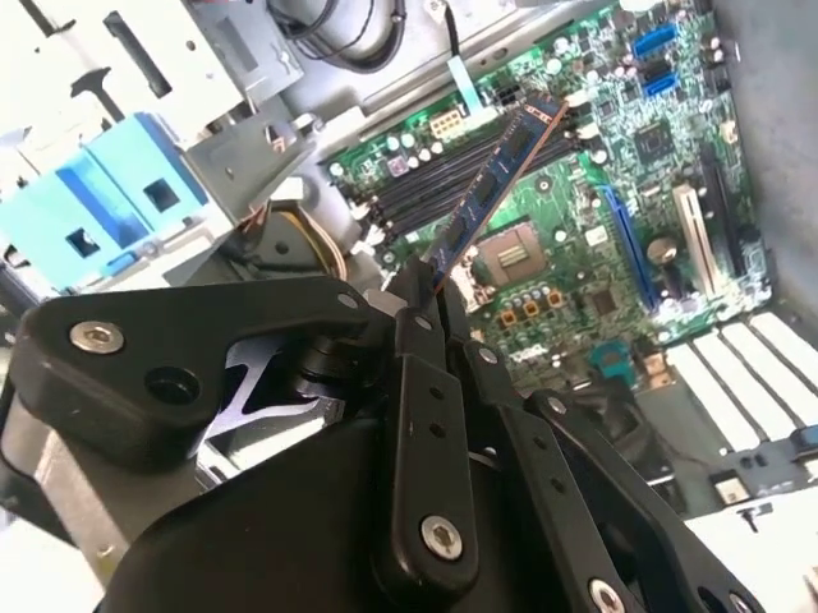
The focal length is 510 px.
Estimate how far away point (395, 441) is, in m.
0.07
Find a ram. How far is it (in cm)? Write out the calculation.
Pixel: (505, 179)
Opposite edges: (433, 266), (552, 98)
Apparent size = √((552 − 433)² + (266 − 98)²) = 206 px
Real size ≈ 5.8 cm
Distance = focal length × real size ÷ apparent size = 510 × 5.8 ÷ 206 = 14.4 cm
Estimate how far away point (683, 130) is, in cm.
31.5
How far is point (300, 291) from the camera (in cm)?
10.5
